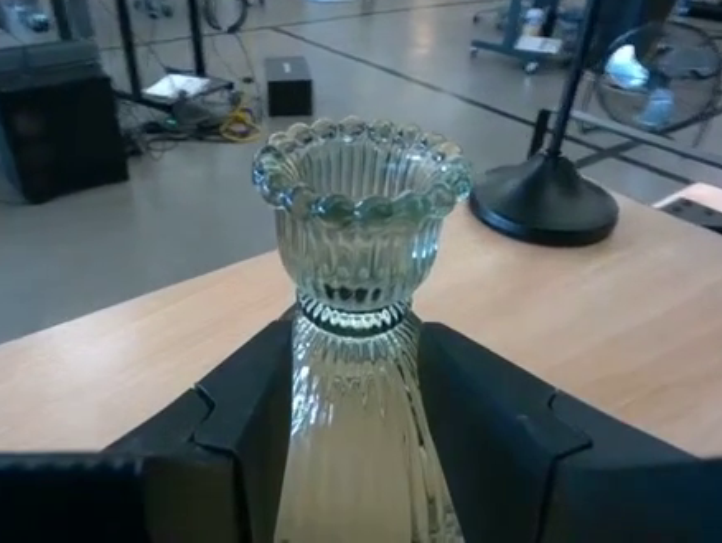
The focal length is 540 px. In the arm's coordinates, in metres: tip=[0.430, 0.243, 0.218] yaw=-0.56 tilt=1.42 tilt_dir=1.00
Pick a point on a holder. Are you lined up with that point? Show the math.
Holder: pixel (358, 306)
Going straight down, the gripper lands at: (359, 344)
Error right in the picture ≈ -0.002 m
Error up in the picture ≈ -0.006 m (measured parallel to the ground, though from here the point appears above the landing spot)
Picture right, in the arm's axes = (cos(yaw), sin(yaw)) = (cos(-0.56), sin(-0.56)) = (0.847, -0.531)
Picture up, in the arm's axes = (-sin(yaw), cos(yaw)) = (0.531, 0.847)
Move = error right × picture right + error up × picture up = -0.002 × (0.847, -0.531) + (-0.006) × (0.531, 0.847) = (-0.005, -0.004) m
New position = tip + move = (0.430, 0.243) + (-0.005, -0.004) = (0.425, 0.239) m
Distance to move = √((-0.005)² + (-0.004)²) = 0.006 m
Lined up (within 0.02 m)? 0.006 < 0.02, so yes
